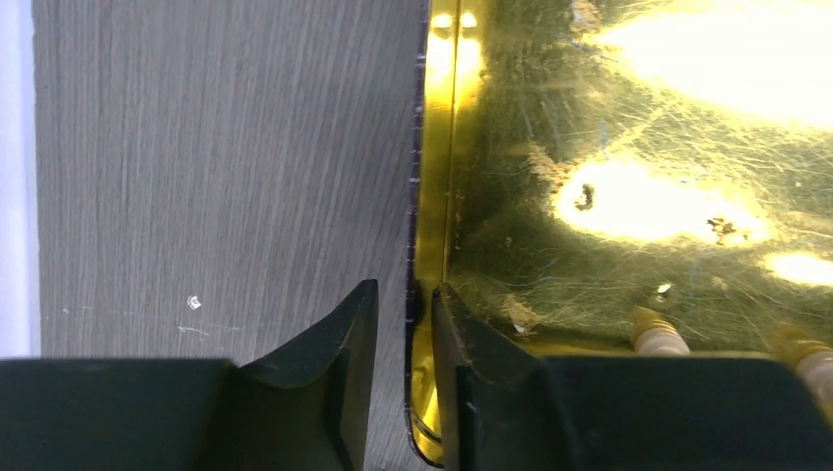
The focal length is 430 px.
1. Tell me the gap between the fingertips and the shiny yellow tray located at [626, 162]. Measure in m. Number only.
0.088
